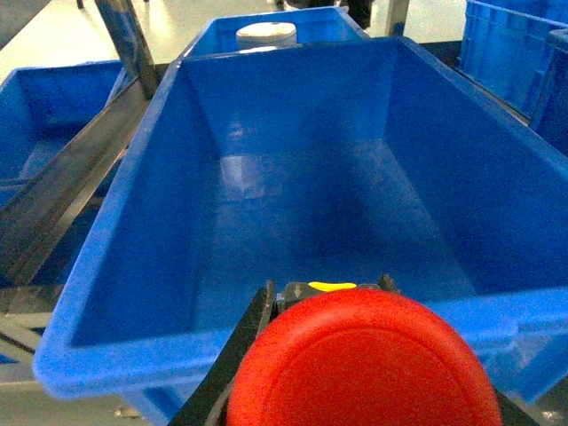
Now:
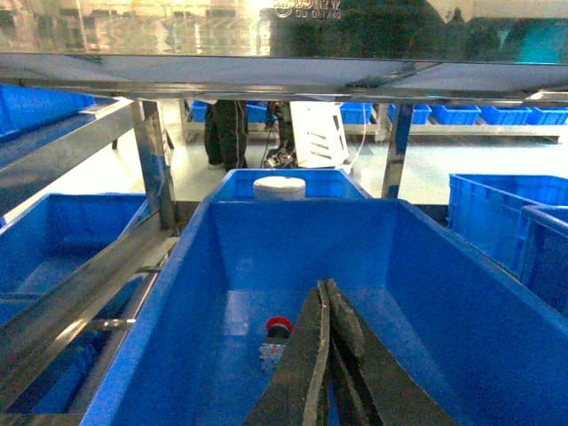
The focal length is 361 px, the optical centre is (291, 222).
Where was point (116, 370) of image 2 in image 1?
[89, 248]
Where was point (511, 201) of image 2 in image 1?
[536, 26]
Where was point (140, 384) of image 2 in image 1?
[120, 258]
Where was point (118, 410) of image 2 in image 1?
[96, 284]
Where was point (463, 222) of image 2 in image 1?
[477, 59]
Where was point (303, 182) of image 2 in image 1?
[293, 27]
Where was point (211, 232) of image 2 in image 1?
[190, 96]
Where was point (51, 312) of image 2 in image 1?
[46, 194]
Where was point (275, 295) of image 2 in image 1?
[269, 158]
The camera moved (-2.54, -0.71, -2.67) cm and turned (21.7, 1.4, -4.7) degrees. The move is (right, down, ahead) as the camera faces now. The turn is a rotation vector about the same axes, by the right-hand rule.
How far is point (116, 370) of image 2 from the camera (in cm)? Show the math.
Match in image 1: (89, 248)
Lens distortion: small
With the camera's turn undone = (89, 248) rotated by (-21.7, -1.4, 4.7) degrees = (49, 378)
Shift in x = 49 - 116 = -67 px
Pixels from centre = 49 - 291 = -242 px
Depth = (focal length * move right - pixels from centre * move ahead) / shift = (361 * (-2.54) - (-242) * (-2.67)) / (-67) = (-916.94 - 646.14) / (-67) = -1563.08 / (-67) = 23.3 cm
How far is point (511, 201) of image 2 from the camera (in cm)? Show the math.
Match in image 1: (536, 26)
Lens distortion: small
With the camera's turn undone = (536, 26) rotated by (-21.7, -1.4, 4.7) degrees = (507, 198)
Shift in x = 507 - 511 = -4 px, too small to triangulate
Depth by eye ≈ 76.0 cm
